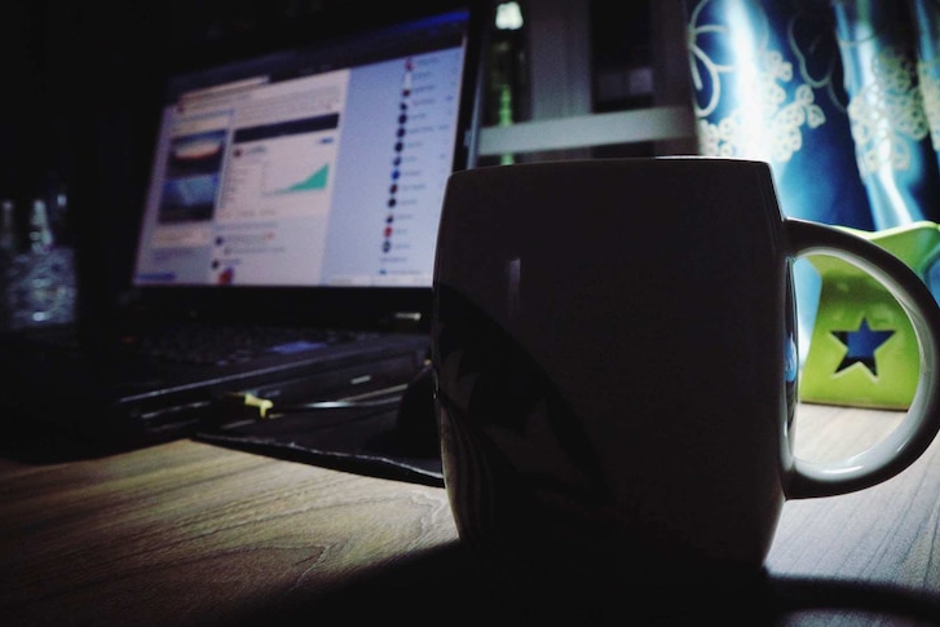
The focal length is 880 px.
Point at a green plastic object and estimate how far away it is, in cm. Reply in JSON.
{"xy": [868, 325], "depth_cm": 40.8}
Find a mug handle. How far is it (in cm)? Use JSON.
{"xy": [929, 369], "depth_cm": 22.7}
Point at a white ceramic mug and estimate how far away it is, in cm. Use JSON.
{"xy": [638, 367], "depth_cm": 20.4}
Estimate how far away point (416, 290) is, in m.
0.49
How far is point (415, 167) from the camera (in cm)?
49.3
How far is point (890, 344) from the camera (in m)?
0.40
